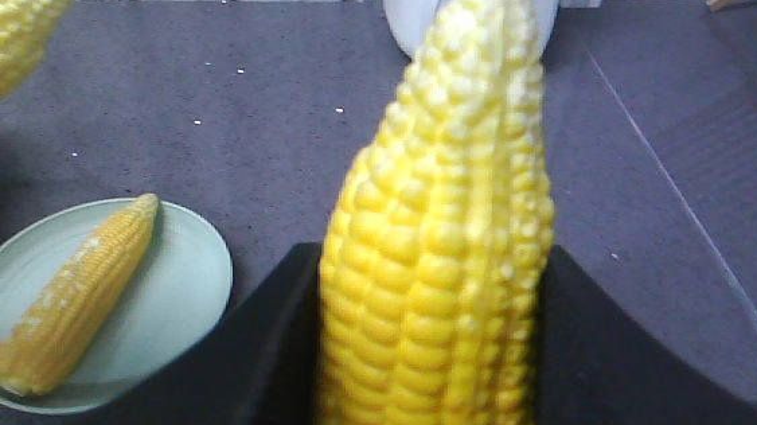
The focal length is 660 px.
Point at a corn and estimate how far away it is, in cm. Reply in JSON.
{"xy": [55, 330], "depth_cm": 46.0}
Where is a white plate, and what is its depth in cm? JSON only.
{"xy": [175, 299], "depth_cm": 54.9}
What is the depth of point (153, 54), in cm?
79.8
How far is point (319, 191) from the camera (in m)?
0.671
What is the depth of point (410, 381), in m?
0.076
